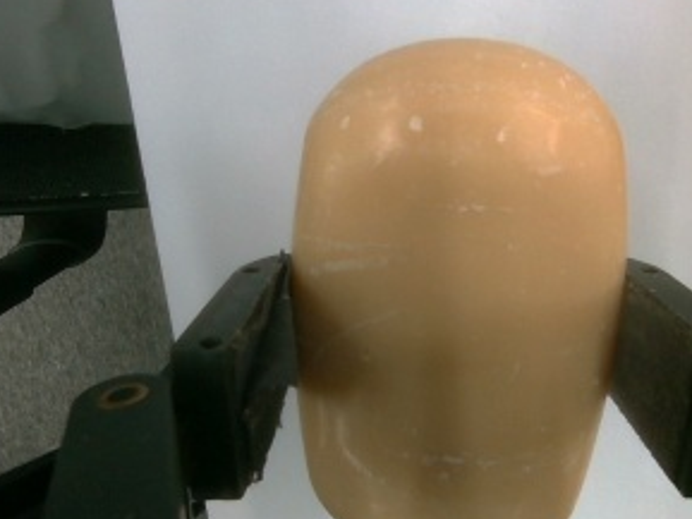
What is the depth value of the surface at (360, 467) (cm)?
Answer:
I'd estimate 9.1 centimetres.
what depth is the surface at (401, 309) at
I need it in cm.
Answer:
7.9 centimetres or so.
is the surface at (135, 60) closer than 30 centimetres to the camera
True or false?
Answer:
true
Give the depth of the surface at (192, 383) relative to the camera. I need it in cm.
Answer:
Estimated at 6.8 centimetres.
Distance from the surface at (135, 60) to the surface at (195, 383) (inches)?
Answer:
Roughly 4.4 inches in a straight line.
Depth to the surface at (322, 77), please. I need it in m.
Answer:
0.140 metres.
